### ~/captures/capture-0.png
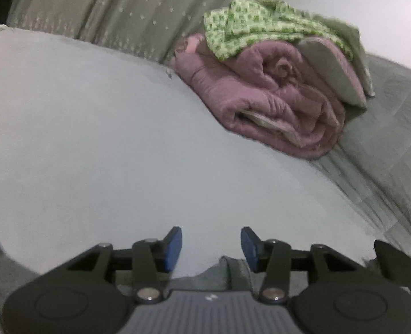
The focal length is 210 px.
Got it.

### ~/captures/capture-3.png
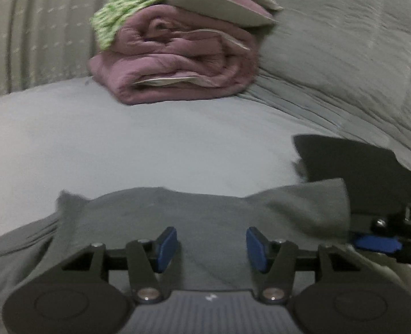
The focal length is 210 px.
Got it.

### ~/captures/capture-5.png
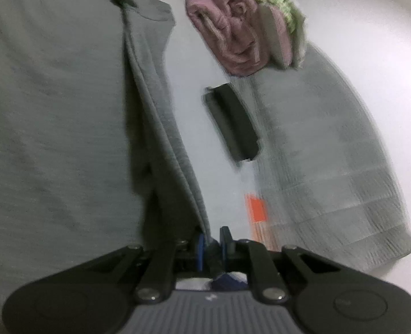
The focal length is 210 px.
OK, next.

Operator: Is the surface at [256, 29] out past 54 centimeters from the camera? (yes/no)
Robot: Yes.
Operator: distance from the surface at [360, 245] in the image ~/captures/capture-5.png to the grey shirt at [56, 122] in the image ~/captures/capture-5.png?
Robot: It's about 87.8 centimeters.
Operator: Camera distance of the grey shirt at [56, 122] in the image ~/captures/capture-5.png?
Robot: It's about 11.7 centimeters away.
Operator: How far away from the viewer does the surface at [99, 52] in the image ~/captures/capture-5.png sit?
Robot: Roughly 17.6 centimeters.
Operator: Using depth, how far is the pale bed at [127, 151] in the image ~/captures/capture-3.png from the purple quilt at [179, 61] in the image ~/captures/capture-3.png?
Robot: It comes to 37.0 centimeters.
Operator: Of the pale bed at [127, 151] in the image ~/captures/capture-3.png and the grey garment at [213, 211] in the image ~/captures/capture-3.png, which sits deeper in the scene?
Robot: I'd go with the pale bed.
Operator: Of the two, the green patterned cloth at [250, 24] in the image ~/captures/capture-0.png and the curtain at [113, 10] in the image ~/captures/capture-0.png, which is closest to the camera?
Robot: Closer: the green patterned cloth
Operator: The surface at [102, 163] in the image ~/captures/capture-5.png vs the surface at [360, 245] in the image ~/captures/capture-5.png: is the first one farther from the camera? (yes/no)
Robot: No.
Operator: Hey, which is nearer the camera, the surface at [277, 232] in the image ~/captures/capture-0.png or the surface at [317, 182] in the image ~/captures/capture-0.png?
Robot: The surface at [277, 232] in the image ~/captures/capture-0.png, I think.
